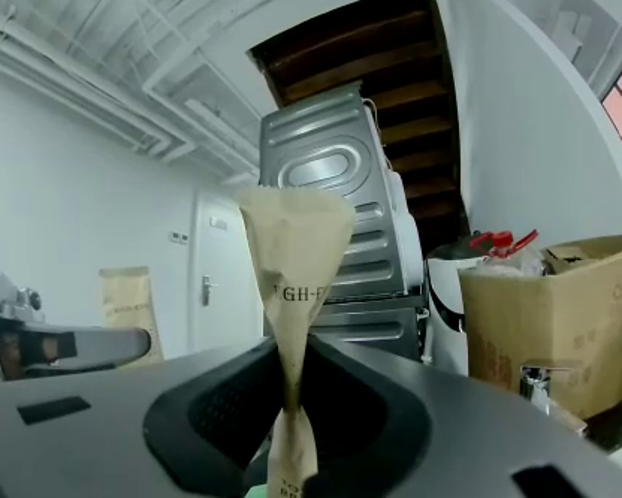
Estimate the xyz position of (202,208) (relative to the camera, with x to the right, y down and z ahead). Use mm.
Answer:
(-1198, -431, 2299)

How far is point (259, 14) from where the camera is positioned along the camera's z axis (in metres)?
0.841

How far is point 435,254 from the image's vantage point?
1.287 metres

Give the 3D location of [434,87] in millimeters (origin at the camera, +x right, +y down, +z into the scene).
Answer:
(899, -1114, 1259)

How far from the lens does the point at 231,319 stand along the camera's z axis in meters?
2.495

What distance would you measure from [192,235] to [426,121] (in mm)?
2378

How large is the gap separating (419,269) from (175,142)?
2120mm

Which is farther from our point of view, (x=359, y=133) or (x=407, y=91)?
(x=407, y=91)

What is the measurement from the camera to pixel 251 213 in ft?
0.294

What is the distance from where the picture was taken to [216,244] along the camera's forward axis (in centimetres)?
243.3

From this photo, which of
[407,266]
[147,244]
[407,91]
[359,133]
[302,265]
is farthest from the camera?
[147,244]

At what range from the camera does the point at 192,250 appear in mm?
2122

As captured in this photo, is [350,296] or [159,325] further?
[159,325]

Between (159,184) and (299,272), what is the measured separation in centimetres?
232.2

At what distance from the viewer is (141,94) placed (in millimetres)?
1244

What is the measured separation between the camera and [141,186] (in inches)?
64.45

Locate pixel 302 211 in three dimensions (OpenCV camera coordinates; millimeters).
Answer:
(-3, -15, 87)

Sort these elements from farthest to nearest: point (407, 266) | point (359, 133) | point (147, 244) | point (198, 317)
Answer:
1. point (198, 317)
2. point (147, 244)
3. point (359, 133)
4. point (407, 266)

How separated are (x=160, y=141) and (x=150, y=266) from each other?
110.3cm

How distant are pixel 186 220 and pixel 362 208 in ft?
6.560

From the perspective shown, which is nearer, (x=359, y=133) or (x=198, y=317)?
(x=359, y=133)

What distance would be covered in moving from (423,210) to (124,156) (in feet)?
9.228

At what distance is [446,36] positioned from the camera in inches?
37.77
